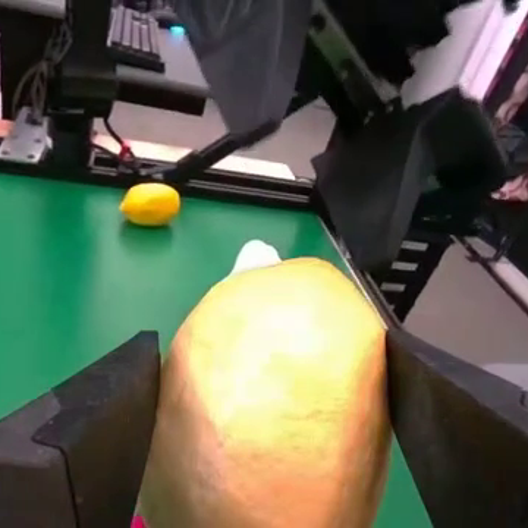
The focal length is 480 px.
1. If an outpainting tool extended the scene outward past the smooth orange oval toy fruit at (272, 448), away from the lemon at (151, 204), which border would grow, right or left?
Right.
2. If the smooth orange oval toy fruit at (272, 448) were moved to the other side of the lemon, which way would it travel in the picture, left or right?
Left.
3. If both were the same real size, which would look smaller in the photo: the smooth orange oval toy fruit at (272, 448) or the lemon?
The lemon.
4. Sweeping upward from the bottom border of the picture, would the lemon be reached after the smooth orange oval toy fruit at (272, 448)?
Yes.
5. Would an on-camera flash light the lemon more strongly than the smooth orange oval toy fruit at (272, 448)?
No.
